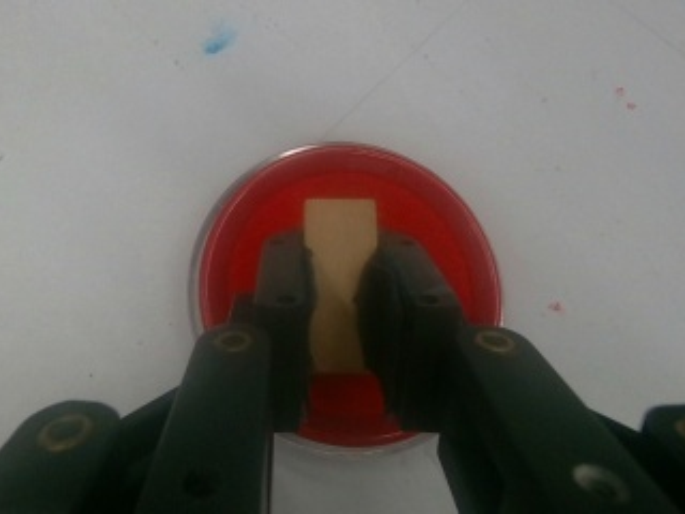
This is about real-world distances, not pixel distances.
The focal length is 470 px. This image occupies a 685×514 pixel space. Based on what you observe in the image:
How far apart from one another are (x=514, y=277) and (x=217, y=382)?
10.4 cm

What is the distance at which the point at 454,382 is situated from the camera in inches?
2.92

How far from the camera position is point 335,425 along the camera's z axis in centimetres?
10.5

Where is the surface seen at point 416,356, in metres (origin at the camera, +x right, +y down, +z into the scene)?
(0.012, 0.016, 0.077)

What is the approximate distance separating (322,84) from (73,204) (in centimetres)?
8.2

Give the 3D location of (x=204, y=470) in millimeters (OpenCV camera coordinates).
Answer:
(-15, 24, 50)

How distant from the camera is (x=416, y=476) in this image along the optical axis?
12.1cm

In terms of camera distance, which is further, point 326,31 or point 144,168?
point 326,31

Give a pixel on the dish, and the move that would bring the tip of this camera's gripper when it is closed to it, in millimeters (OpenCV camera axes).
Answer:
(232,243), offset (-25, -12, 0)

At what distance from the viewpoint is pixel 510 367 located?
0.069 m

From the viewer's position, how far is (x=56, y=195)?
0.120 meters

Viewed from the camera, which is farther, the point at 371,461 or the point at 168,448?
the point at 371,461

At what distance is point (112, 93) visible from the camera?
0.431 ft

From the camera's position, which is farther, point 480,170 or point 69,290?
point 480,170

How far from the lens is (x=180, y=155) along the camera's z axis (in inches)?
5.15

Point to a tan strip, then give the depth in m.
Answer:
(339, 281), 0.095 m

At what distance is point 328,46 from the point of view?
0.494ft

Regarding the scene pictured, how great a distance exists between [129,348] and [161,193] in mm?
43

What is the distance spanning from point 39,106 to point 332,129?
0.086 meters
